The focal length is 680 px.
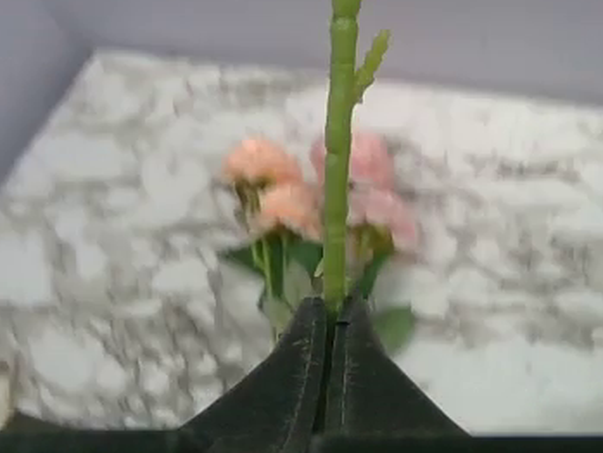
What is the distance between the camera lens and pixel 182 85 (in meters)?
0.769

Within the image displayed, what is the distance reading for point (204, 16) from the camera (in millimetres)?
716

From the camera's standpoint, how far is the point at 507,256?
540 mm

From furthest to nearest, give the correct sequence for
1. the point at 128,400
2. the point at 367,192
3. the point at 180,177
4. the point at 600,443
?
the point at 180,177
the point at 128,400
the point at 367,192
the point at 600,443

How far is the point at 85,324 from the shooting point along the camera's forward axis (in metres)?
0.632

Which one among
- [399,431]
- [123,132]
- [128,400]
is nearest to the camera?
[399,431]

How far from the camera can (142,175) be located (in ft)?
2.335

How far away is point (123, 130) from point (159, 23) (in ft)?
0.406

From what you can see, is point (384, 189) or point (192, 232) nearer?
point (384, 189)

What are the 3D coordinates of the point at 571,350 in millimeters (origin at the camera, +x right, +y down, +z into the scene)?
(199, 91, 484)

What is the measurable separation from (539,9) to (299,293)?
298mm

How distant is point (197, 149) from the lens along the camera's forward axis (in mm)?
708

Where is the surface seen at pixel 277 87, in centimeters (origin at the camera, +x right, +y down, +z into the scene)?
(-2.4, -14.7, 72.4)

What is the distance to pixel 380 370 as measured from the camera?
0.100 metres

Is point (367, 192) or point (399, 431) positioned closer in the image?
point (399, 431)

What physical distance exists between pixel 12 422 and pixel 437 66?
0.491 metres

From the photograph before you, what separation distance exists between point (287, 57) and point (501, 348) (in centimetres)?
38.5

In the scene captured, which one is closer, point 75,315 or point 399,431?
point 399,431

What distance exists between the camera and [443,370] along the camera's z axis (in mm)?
506

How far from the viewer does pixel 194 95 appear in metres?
0.753

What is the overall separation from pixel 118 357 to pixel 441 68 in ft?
1.294

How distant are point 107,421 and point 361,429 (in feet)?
1.765

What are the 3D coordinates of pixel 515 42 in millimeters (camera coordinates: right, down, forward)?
(185, -159, 571)
